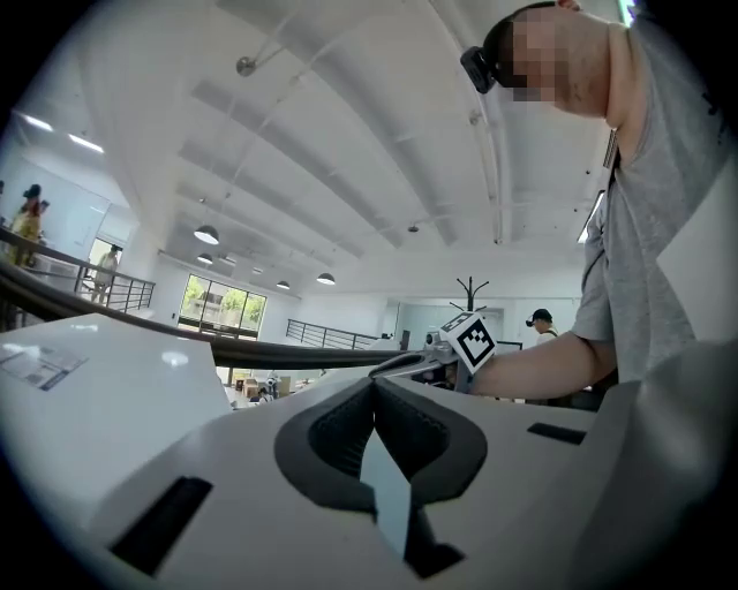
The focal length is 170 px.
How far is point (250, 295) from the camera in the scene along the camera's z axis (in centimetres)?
644.5

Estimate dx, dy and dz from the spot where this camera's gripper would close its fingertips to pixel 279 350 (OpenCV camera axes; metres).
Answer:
(-0.287, 0.122, 0.373)

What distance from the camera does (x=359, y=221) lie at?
4.146 meters

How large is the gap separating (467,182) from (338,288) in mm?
4953

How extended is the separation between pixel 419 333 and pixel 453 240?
3131 millimetres

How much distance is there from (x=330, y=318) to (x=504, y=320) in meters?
5.708

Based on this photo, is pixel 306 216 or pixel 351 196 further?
pixel 306 216

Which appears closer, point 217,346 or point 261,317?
point 217,346

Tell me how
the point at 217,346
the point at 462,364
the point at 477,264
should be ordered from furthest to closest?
the point at 477,264 → the point at 217,346 → the point at 462,364

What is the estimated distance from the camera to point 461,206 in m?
2.868

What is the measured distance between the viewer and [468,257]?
3900 mm

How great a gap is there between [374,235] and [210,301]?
6.591 m

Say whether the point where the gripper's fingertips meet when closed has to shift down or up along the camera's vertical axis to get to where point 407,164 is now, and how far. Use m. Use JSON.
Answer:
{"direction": "up", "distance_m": 2.051}

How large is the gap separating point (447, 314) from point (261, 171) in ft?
20.089

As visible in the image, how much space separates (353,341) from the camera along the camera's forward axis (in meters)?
5.373

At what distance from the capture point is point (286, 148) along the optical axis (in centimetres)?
219.3

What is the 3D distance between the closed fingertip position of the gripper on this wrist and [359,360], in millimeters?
721

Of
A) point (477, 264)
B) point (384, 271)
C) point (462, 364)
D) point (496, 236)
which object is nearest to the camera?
point (462, 364)

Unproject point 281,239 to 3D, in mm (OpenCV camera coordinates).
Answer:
(-2712, -1667, 4848)

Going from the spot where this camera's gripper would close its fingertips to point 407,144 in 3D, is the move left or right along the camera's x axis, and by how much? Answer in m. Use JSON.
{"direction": "right", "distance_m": 0.508}

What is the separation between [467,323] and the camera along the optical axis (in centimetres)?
22.7

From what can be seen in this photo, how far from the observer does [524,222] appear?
263.2cm

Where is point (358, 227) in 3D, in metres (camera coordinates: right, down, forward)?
(-0.342, -1.743, 4.407)

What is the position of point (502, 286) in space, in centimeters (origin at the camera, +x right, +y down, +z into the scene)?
(292.0, -16.4, 335.4)

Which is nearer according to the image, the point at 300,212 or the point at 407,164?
the point at 407,164

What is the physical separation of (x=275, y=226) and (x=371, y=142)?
3708 millimetres

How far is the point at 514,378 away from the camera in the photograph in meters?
0.212
